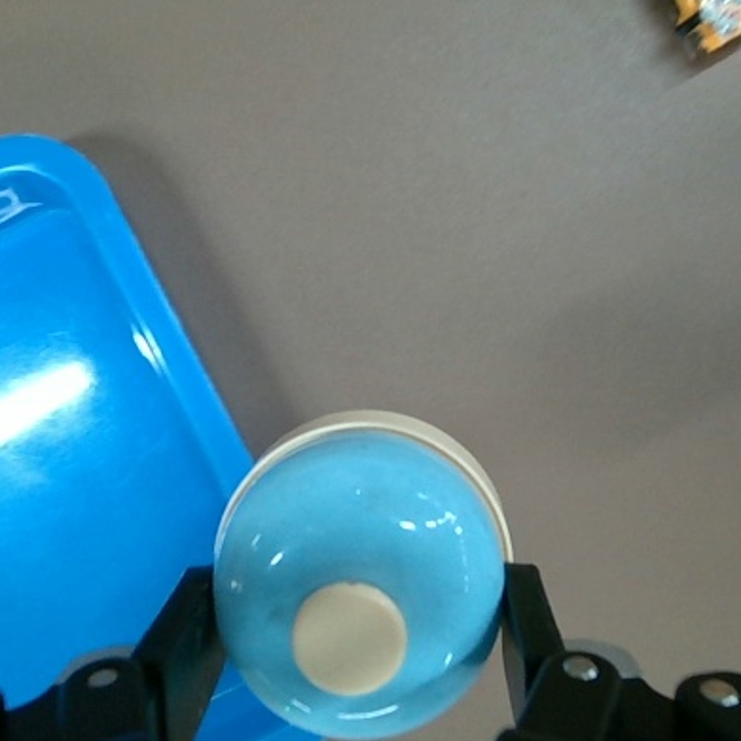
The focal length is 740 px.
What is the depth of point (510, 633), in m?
0.134
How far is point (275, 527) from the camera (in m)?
0.133
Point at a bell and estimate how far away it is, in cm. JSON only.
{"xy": [359, 575], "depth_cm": 12.8}
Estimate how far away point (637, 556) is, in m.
0.312
